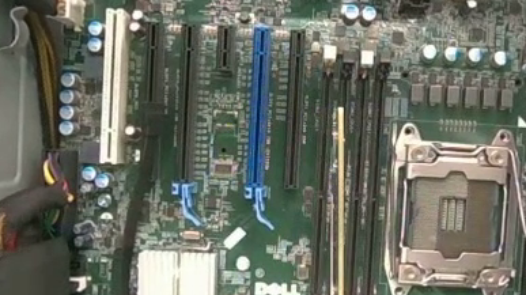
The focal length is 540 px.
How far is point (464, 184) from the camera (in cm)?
31.1
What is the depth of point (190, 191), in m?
0.304
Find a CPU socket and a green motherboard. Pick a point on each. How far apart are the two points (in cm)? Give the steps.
CPU socket: pixel (451, 203), depth ≈ 31.2 cm
Green motherboard: pixel (454, 64), depth ≈ 31.1 cm
Difference in the image plane ≈ 8.1 cm
Depth difference = 31.2 - 31.1 = 0.1 cm
Straight-line distance = sqrt(difference in the image plane^2 + depth difference^2) = sqrt(8.1^2 + 0.1^2) = 8.1 cm
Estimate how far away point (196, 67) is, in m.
0.308
